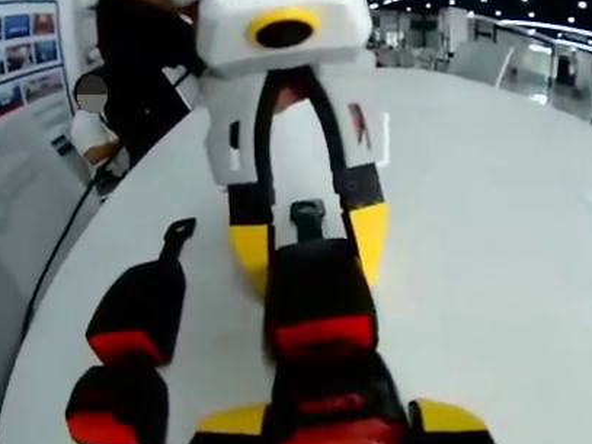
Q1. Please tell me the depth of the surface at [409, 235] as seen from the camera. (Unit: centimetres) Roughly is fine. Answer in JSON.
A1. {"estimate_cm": 22}

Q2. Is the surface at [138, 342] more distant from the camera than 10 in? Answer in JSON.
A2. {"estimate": false}

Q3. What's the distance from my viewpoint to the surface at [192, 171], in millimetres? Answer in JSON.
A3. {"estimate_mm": 403}

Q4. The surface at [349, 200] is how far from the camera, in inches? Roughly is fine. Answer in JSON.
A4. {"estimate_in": 6}

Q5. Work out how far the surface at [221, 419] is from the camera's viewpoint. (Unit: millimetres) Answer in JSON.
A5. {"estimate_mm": 82}

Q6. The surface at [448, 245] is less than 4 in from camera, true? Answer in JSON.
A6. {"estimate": false}

